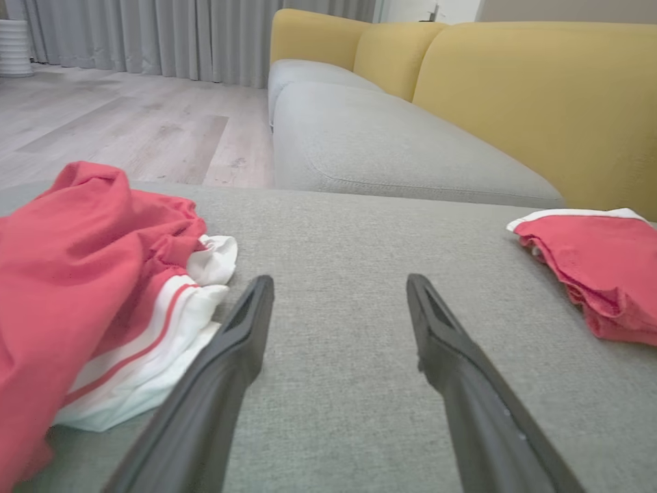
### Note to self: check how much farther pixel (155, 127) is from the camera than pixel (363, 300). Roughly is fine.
61 inches

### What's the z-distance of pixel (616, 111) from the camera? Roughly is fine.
25 inches

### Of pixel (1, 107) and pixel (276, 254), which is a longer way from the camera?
pixel (1, 107)

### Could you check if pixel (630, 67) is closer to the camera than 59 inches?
yes

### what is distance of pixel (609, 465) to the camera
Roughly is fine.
6 inches

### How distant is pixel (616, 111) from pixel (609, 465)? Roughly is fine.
29 inches

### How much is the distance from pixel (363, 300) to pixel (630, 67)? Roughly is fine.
31 inches

